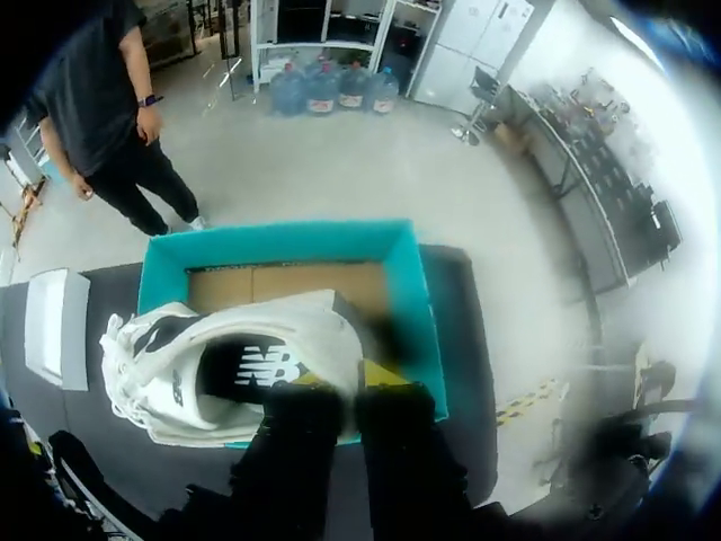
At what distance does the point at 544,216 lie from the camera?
6.111 feet

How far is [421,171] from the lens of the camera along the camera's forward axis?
1.680m

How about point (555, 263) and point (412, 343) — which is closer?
point (412, 343)

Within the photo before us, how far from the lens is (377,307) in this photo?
0.438 meters

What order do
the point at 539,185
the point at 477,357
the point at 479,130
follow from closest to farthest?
the point at 477,357, the point at 479,130, the point at 539,185

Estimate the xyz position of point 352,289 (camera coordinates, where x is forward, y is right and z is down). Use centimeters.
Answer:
(44.2, -0.2, 3.0)

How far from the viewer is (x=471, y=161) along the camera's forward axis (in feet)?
6.140

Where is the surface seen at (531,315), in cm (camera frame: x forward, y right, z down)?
(142.2, 136.0, 32.0)

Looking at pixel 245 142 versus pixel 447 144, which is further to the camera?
pixel 447 144

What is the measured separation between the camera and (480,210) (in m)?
1.660

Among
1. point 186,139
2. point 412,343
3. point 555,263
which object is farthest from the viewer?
point 555,263

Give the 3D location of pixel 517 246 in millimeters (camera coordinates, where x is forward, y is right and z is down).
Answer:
(1615, 1359, -222)

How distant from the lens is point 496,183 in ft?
6.028

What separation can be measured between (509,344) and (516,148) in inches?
82.80

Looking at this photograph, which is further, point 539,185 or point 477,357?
point 539,185

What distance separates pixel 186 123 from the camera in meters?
1.556

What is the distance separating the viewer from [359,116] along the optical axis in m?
1.819

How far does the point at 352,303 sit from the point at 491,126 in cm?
297.4

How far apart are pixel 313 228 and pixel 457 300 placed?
13.57 inches

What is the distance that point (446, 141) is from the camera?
1.908 metres

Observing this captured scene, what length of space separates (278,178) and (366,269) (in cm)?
128.3

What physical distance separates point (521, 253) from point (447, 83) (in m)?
1.959

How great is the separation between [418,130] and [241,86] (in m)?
1.967
